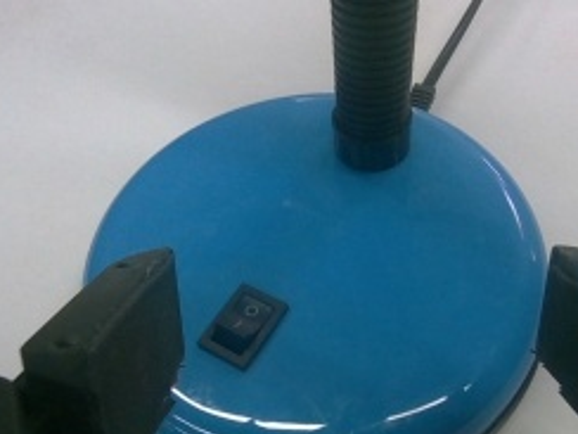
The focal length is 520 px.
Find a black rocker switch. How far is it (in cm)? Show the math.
Pixel: (242, 326)
Opposite edges: (220, 357), (264, 294)
Apparent size = √((264 − 220)² + (357 − 294)²) = 77 px
Physical size ≈ 2.0 cm
Depth = focal length × physical size ÷ apparent size = 520 × 2.0 ÷ 77 = 13.5 cm
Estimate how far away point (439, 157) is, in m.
0.164
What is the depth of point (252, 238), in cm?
15.0
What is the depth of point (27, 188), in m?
0.200
